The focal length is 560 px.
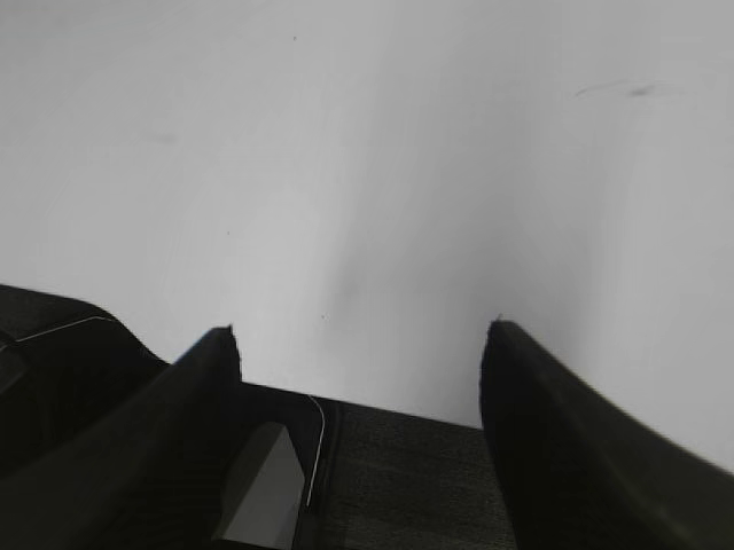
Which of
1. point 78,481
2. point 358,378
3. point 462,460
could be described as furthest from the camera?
point 462,460

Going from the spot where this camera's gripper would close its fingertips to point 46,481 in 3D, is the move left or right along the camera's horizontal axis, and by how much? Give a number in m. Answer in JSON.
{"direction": "left", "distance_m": 0.037}

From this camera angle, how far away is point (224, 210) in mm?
278

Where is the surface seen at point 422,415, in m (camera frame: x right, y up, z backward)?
(0.026, -0.078, -0.273)

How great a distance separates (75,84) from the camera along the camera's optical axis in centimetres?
28.2

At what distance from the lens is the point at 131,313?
27.7 centimetres

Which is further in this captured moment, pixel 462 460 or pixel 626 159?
pixel 462 460

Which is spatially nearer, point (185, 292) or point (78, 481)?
point (78, 481)

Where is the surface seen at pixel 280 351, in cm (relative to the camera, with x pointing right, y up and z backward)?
(-4.4, -4.8, -27.5)

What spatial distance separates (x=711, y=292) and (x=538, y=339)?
0.086 metres

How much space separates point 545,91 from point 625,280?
3.93 inches

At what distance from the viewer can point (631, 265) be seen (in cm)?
27.3

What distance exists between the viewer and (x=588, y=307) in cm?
27.3

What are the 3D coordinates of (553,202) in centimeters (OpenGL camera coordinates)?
(9.0, 2.5, -27.5)

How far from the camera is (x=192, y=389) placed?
9.1 cm

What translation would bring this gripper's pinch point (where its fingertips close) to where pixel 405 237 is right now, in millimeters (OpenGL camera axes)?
(19, 34, -155)

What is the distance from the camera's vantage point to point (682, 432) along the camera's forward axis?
0.270 metres

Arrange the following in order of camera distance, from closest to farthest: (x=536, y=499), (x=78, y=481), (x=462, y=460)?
(x=78, y=481)
(x=536, y=499)
(x=462, y=460)

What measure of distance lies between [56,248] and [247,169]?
101mm

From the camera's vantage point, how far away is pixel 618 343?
272 mm

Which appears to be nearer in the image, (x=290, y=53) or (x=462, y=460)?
(x=290, y=53)

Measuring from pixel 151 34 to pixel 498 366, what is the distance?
254 millimetres

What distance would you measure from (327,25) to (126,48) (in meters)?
0.100

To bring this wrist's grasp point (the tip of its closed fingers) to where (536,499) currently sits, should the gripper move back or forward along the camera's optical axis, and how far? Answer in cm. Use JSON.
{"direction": "back", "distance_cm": 2.8}

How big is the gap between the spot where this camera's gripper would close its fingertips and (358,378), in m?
0.157

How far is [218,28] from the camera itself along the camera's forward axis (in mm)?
282

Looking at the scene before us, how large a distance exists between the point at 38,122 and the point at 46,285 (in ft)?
0.268
